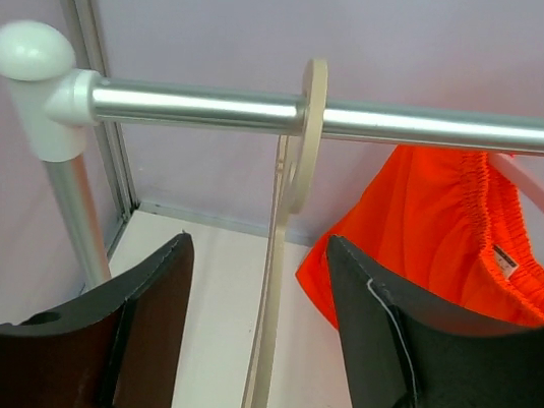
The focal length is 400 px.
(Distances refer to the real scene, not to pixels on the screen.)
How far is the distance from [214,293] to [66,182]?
508mm

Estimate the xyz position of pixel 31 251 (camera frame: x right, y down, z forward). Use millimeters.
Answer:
(-318, 63, 516)

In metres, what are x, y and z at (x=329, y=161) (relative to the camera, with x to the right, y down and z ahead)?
(0.091, -0.067, 0.622)

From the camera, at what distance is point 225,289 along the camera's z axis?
68.7 cm

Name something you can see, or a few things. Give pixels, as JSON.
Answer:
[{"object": "empty cream hanger", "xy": [312, 111]}]

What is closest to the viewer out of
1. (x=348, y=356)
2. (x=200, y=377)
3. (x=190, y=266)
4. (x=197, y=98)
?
(x=348, y=356)

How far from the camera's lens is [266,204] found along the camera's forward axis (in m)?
0.726

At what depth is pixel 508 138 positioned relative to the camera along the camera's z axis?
17.8 cm

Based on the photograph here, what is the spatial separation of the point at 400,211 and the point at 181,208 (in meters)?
0.443

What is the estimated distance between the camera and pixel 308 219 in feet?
2.432

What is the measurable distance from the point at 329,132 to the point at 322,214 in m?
0.559

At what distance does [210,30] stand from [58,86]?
1.197 ft

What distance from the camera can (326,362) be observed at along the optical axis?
2.079 ft

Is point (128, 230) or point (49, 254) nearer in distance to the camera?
point (49, 254)

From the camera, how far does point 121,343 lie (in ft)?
0.256

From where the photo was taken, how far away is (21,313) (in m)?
0.527

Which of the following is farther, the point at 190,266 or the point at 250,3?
the point at 250,3

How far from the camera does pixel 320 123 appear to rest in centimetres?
16.1
